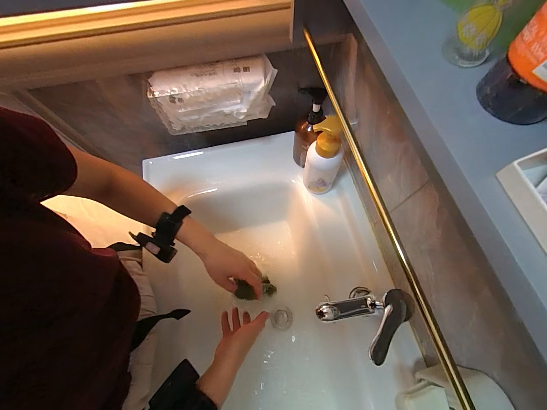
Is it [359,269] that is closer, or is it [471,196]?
[471,196]

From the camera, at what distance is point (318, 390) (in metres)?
0.532

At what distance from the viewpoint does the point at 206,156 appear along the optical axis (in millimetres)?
626

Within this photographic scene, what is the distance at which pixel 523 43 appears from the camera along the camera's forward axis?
5.44 inches

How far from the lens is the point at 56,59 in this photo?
399 millimetres

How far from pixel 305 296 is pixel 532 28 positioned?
576 millimetres

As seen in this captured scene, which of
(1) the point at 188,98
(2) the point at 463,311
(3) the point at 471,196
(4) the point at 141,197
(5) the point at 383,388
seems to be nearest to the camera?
(3) the point at 471,196

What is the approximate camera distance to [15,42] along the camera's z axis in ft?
1.220

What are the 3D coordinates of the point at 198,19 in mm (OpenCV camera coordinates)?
(-125, -308, 388)

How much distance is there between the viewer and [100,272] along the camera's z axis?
0.336 meters

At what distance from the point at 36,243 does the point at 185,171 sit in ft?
1.210

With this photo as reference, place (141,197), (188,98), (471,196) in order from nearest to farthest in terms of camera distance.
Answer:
(471,196) → (141,197) → (188,98)

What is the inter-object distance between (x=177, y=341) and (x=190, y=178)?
1.245 feet

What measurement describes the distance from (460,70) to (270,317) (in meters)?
0.593

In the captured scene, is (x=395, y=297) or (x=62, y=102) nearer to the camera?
(x=395, y=297)

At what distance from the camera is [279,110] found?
64.6 cm

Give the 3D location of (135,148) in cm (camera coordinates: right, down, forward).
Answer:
(-38.8, -16.0, 65.8)

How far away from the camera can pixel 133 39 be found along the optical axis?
0.397m

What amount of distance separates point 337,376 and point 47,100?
0.851 meters

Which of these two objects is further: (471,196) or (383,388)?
(383,388)

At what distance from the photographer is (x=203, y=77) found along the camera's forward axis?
1.437 feet

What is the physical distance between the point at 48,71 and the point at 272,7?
0.407 metres

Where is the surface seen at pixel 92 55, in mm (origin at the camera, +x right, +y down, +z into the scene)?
(-313, -258, 404)
